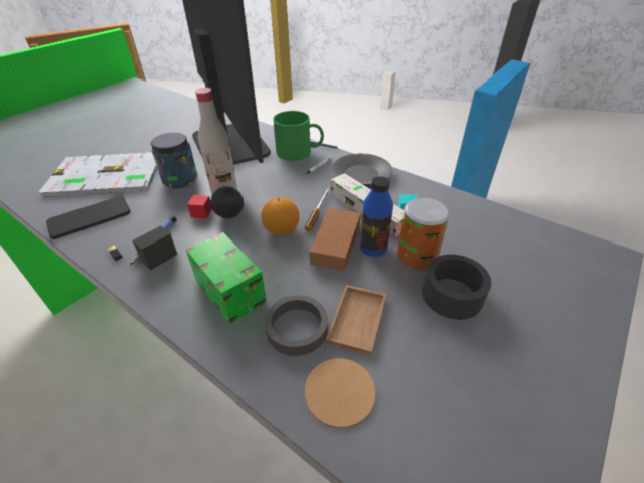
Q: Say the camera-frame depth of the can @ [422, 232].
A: It's roughly 631 millimetres from the lens.
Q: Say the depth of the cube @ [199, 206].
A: It's roughly 787 millimetres from the lens.
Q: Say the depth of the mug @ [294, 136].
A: It's roughly 941 millimetres from the lens.
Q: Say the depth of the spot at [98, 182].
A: It's roughly 894 millimetres from the lens.
